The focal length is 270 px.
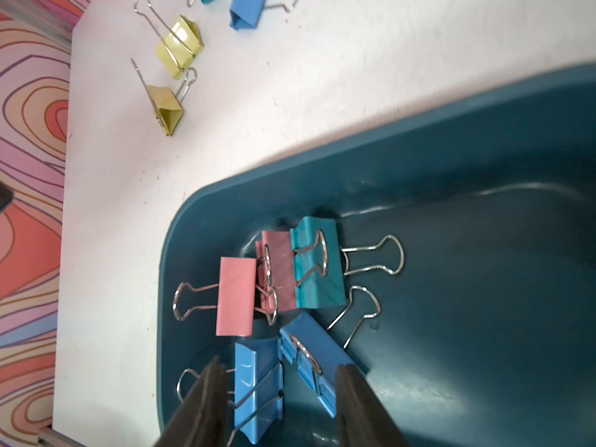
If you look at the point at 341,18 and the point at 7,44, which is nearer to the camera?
the point at 341,18

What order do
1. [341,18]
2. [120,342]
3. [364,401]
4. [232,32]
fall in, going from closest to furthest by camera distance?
[364,401] → [341,18] → [232,32] → [120,342]

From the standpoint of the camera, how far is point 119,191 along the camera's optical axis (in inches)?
14.20

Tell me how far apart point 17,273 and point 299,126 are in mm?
556

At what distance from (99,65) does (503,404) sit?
634mm

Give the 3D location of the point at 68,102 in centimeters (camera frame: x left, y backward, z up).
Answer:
(50.1, -56.2, 24.7)

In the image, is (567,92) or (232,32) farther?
(232,32)

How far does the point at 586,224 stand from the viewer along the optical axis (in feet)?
0.402

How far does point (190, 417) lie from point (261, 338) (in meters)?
0.139

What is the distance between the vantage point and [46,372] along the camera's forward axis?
44.0 cm

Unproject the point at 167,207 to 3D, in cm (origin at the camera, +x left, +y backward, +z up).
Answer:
(14.8, -29.7, 1.7)

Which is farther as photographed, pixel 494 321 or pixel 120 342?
pixel 120 342

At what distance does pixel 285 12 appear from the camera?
233 millimetres

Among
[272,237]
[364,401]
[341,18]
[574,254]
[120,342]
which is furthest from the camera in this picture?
[120,342]

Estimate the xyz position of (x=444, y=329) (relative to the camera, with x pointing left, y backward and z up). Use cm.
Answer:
(-7.7, -14.5, -5.3)

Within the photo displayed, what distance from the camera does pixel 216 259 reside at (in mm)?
205

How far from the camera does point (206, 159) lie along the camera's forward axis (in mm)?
269

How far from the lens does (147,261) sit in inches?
12.10

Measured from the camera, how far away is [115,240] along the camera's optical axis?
353mm

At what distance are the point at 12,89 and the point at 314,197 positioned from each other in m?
0.678

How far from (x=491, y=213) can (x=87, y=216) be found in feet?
1.672

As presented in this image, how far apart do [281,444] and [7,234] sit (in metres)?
0.572

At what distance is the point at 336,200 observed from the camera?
0.536ft
